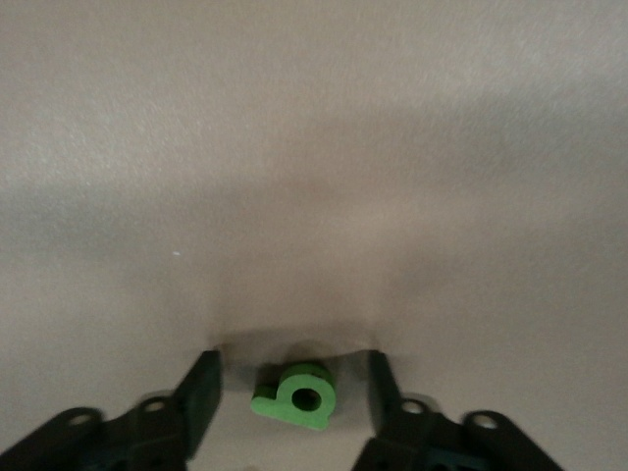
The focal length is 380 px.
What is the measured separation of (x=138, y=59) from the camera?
0.129 meters

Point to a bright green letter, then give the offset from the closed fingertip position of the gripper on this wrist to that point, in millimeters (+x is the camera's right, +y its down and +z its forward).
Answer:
(295,395), offset (2, 2, -9)

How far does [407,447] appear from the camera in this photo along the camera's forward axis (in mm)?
89

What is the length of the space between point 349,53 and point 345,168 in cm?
3.8

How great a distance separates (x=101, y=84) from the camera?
0.132 meters

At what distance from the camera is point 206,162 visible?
0.449 ft

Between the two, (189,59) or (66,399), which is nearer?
(189,59)

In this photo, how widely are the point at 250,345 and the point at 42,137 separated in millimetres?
109

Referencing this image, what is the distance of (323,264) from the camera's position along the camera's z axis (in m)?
0.144

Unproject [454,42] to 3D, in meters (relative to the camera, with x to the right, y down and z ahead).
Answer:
(0.045, -0.065, 0.125)

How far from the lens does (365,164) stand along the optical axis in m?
0.135

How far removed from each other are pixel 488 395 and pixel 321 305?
0.258ft

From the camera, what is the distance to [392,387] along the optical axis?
128 millimetres

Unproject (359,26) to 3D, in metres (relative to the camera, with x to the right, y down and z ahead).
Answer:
(0.014, -0.070, 0.125)

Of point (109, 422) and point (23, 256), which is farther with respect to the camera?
point (23, 256)

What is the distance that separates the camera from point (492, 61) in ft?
0.411

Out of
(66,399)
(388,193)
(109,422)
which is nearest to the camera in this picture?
(109,422)

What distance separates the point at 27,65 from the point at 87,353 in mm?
111
